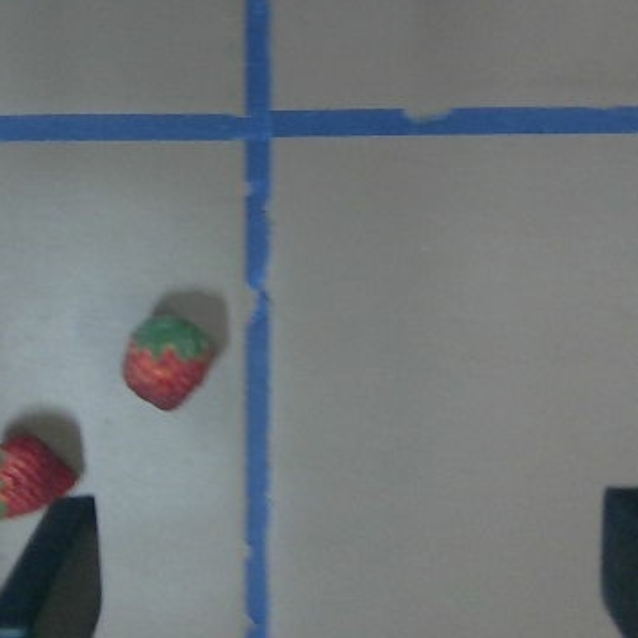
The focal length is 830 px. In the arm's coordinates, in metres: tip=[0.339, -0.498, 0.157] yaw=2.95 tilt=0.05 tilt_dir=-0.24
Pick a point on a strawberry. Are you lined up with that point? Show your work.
Strawberry: pixel (170, 353)
Going straight down, the gripper lands at: (337, 321)
Offset right in the image ≈ -0.060 m
Offset up in the image ≈ -0.006 m
Image right, in the arm's axes = (cos(yaw), sin(yaw)) = (cos(2.95), sin(2.95)) = (-0.982, 0.190)
Image up, in the arm's axes = (-sin(yaw), cos(yaw)) = (-0.190, -0.982)
Move = offset right × image right + offset up × image up = -0.060 × (-0.982, 0.190) + (-0.006) × (-0.190, -0.982) = (0.060, -0.006) m
Target = tip + move = (0.339, -0.498) + (0.060, -0.006) = (0.399, -0.504) m
Length of the move = √(0.060² + (-0.006)²) = 0.060 m
Lined up (within 0.02 m)? 0.060 ≥ 0.02, so no
